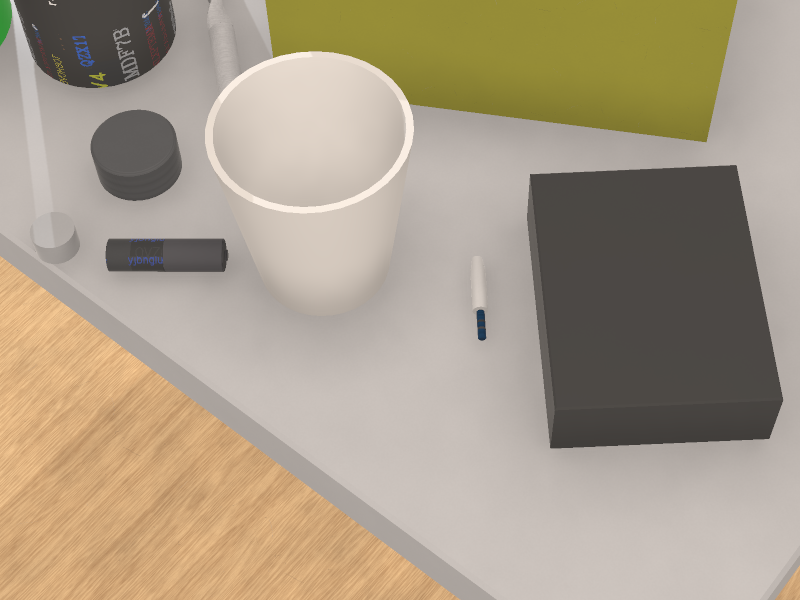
the cylinder at x=136, y=155 distance to camera	681 mm
the point at x=542, y=184 z-depth	651 mm
the box at x=649, y=308 depth value	615 mm
the point at x=345, y=156 z-depth	656 mm
